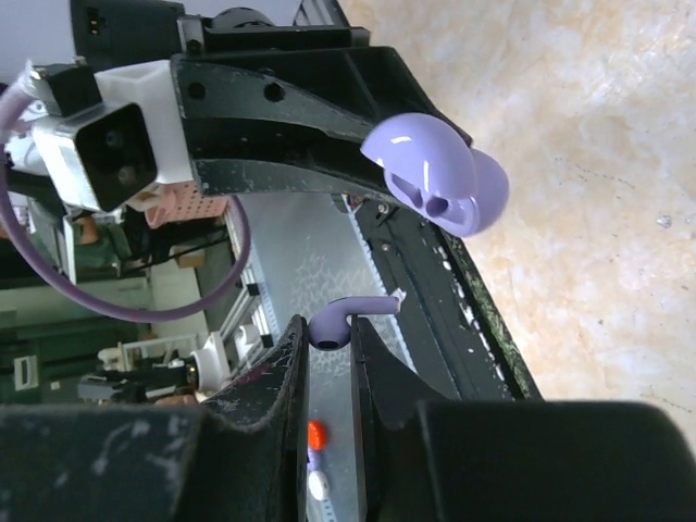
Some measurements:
Q: For my depth test, please say which of the purple earbud @ (343,317) and the surface at (600,373) is the farther object.
A: the surface at (600,373)
Q: depth from camera for the surface at (119,265)
In m, please.
A: 2.794 metres
Q: Give me the depth of the surface at (339,457). In m, please.
A: 0.697 metres
